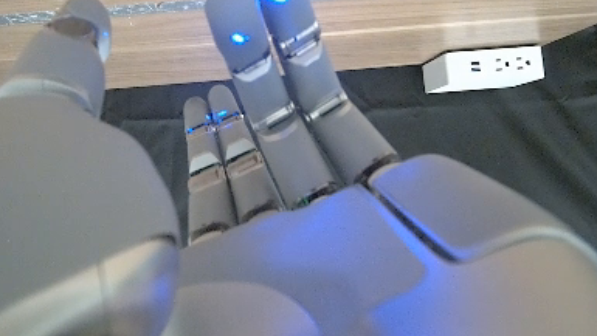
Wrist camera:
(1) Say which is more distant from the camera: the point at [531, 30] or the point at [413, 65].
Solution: The point at [413, 65].
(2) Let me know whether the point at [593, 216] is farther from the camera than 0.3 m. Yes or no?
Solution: Yes.
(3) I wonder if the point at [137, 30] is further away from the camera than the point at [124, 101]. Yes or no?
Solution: No.
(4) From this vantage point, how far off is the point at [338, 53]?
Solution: About 0.464 m.
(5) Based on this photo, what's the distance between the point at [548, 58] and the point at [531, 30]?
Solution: About 0.127 m.
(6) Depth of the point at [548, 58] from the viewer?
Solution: About 0.561 m.
